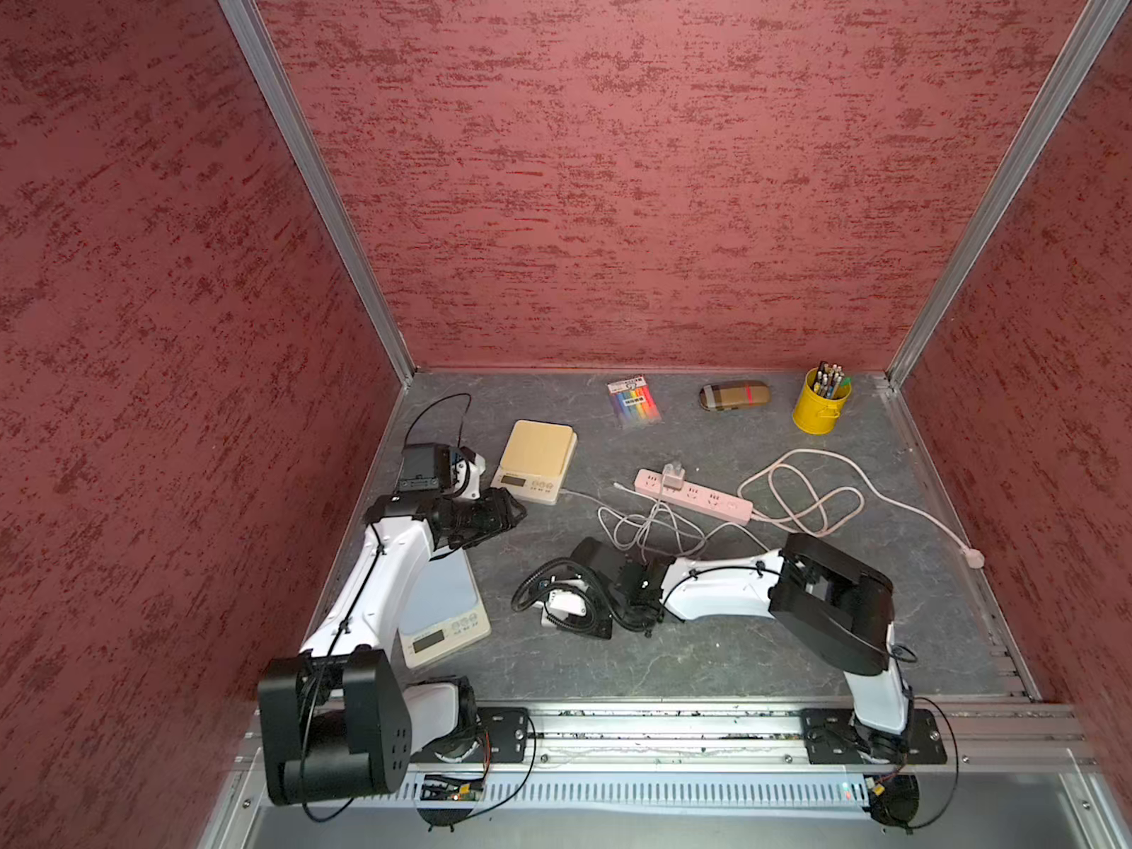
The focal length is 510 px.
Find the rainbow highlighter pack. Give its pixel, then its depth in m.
(634, 401), 1.151 m
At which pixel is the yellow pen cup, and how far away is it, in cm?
(815, 414), 107.1 cm
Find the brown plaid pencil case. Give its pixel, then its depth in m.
(736, 393), 1.177 m
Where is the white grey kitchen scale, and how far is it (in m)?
(458, 619), 0.846 m
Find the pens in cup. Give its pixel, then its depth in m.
(828, 380), 0.992 m
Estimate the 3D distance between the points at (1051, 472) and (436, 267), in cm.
116.4
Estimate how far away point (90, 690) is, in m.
0.534
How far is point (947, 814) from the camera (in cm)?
69.4
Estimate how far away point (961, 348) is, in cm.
104.1
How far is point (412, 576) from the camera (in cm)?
55.0
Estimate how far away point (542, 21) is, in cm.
72.5
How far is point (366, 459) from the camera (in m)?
1.099
